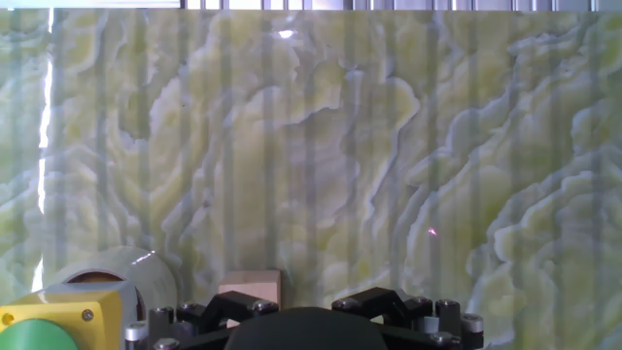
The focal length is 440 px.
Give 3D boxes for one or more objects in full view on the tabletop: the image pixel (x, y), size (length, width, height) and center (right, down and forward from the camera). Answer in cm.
- white tape roll: [155, 283]; [9.3, 3.7, 5.9]; [-16.3, 8.7, 39.8] cm

